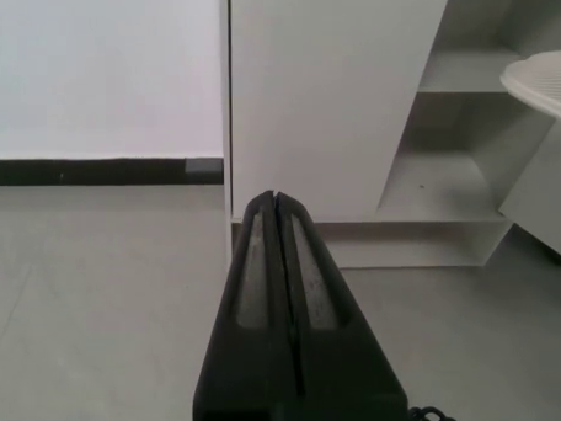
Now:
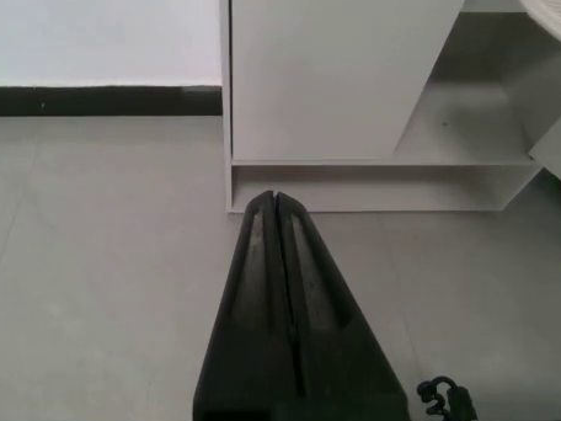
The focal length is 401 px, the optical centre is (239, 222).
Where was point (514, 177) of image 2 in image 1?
[491, 234]
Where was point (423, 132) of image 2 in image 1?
[403, 193]
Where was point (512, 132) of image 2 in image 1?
[482, 192]
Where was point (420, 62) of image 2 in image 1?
[391, 131]
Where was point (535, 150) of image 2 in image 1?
[504, 207]
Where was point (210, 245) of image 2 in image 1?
[212, 300]
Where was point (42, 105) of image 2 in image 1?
[60, 175]
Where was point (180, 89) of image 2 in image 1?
[184, 160]
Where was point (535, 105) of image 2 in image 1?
[499, 168]
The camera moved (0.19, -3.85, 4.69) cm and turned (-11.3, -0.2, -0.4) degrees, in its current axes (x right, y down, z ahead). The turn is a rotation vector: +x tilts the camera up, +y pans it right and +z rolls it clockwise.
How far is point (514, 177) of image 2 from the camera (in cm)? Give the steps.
Match in image 1: (491, 234)
Lens distortion: too large to triangulate
Depth ≈ 60.4 cm
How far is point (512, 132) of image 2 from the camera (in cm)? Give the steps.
Match in image 1: (482, 192)
Lens distortion: too large to triangulate
Depth ≈ 56.0 cm
